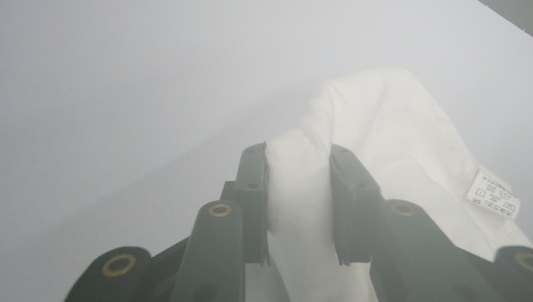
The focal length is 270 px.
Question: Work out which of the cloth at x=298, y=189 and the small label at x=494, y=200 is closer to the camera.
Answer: The cloth.

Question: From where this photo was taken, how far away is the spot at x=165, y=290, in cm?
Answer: 6.3 centimeters.

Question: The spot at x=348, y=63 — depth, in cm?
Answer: 20.5 centimeters.

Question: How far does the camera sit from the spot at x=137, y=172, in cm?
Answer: 12.5 centimeters.

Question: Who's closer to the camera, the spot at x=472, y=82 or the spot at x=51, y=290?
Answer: The spot at x=51, y=290.

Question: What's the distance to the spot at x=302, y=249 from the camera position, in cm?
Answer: 9.1 centimeters.

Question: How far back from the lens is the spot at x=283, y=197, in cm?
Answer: 8.9 centimeters.

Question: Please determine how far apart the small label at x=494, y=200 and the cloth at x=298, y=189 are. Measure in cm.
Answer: 9.0 centimeters.

